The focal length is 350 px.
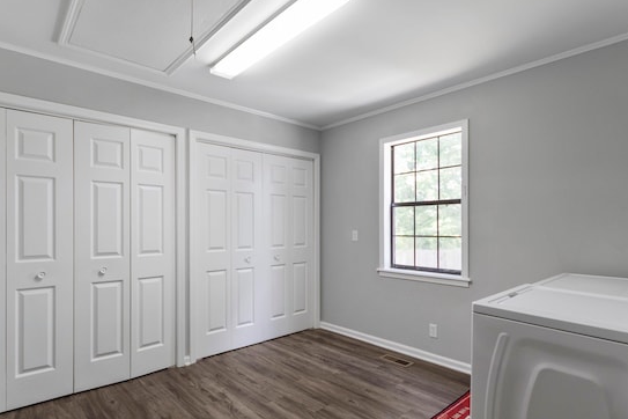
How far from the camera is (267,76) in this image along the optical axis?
2.95 metres

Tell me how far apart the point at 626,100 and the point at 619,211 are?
721 mm

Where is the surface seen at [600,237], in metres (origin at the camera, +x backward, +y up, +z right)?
(-2.47, -0.20, 1.93)

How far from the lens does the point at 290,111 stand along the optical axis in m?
3.85

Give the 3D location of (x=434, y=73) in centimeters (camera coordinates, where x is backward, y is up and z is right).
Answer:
(-295, 110, 97)

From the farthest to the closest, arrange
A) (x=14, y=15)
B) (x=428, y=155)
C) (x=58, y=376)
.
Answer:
(x=428, y=155)
(x=58, y=376)
(x=14, y=15)

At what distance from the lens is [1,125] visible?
7.50ft

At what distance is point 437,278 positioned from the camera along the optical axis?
10.6ft

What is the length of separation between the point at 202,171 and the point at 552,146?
2897 mm

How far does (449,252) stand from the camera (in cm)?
331

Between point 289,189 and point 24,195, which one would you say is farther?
point 289,189

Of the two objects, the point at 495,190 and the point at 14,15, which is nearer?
the point at 14,15

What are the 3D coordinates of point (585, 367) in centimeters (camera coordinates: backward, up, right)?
(-129, -57, 97)

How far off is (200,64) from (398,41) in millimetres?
1448

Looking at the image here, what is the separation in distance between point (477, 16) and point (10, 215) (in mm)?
3285

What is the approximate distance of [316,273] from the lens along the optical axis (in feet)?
14.2

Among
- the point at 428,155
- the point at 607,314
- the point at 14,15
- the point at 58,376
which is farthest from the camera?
the point at 428,155

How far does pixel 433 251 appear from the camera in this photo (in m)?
3.44

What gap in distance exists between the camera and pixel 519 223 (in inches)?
112

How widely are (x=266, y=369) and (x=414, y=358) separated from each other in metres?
1.43

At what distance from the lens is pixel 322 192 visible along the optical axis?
4.40 metres

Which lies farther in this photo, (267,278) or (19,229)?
(267,278)

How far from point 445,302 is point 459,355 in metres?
0.46
